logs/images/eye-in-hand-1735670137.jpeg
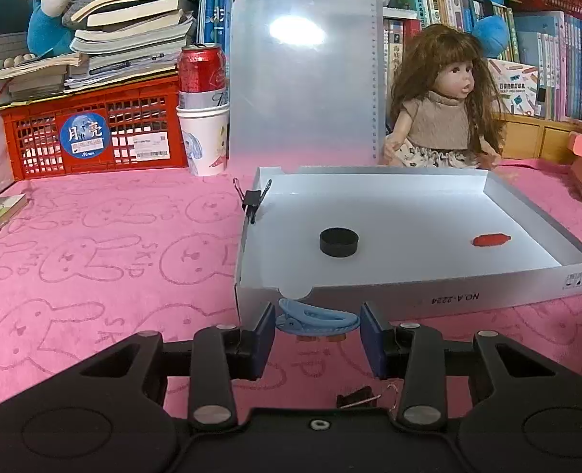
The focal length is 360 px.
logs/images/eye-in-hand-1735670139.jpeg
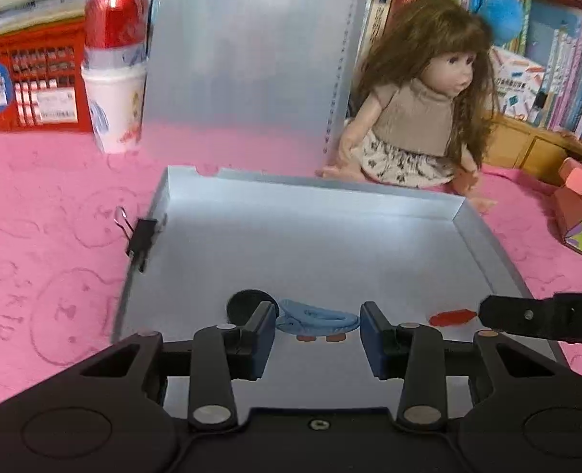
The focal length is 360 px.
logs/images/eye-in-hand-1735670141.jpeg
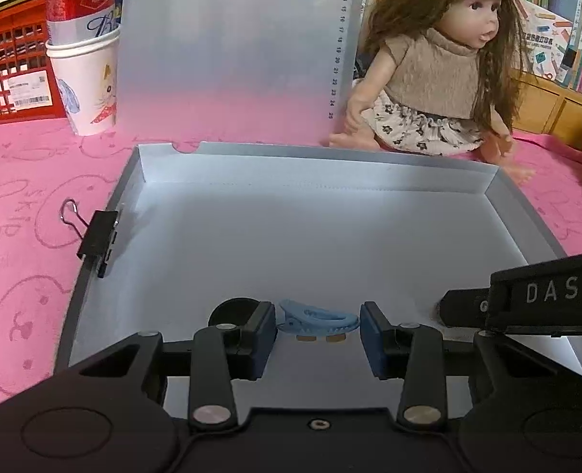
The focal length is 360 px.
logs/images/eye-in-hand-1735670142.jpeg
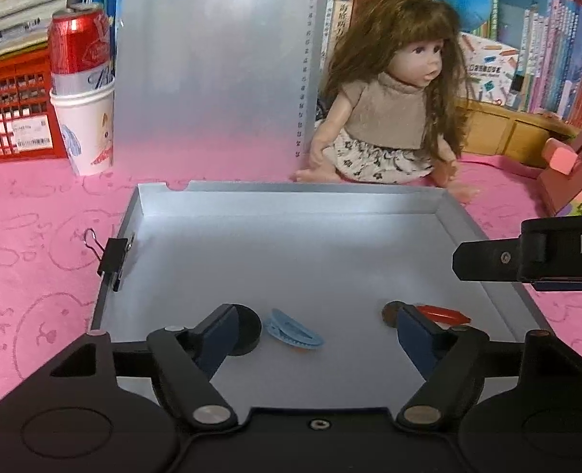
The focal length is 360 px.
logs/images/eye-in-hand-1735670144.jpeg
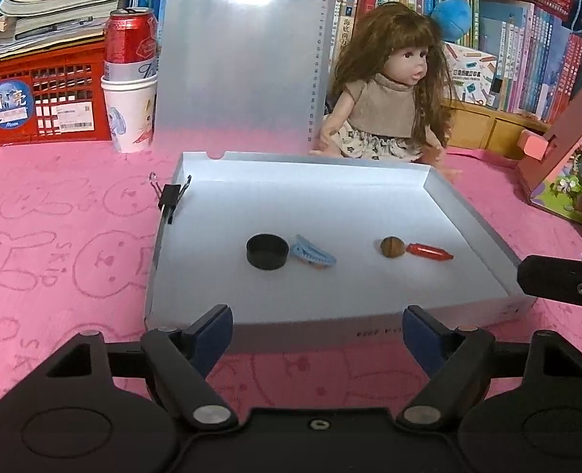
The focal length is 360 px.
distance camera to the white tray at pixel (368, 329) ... 22.1 cm
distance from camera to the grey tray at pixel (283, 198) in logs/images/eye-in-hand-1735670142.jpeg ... 31.8 cm
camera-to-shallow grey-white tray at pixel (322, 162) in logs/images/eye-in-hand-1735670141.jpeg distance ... 25.9 cm
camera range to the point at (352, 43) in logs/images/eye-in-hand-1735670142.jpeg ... 33.5 cm
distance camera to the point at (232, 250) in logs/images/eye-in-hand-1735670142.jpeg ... 28.4 cm
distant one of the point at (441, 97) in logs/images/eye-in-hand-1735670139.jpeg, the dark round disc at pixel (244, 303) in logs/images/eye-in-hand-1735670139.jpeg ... The point at (441, 97) in logs/images/eye-in-hand-1735670139.jpeg
